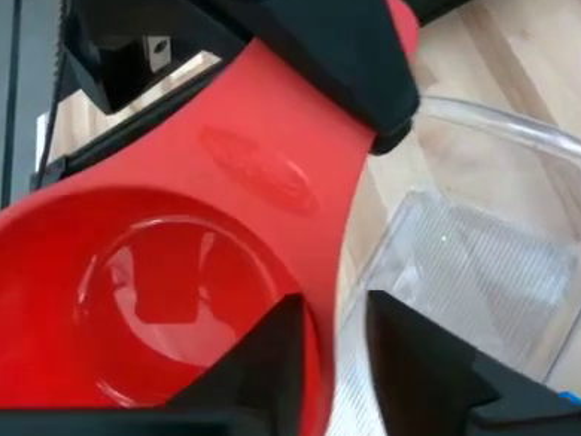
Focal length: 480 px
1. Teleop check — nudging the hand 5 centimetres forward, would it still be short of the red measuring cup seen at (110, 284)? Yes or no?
no
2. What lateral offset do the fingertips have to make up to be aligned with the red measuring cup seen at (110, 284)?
left: 6.1 centimetres
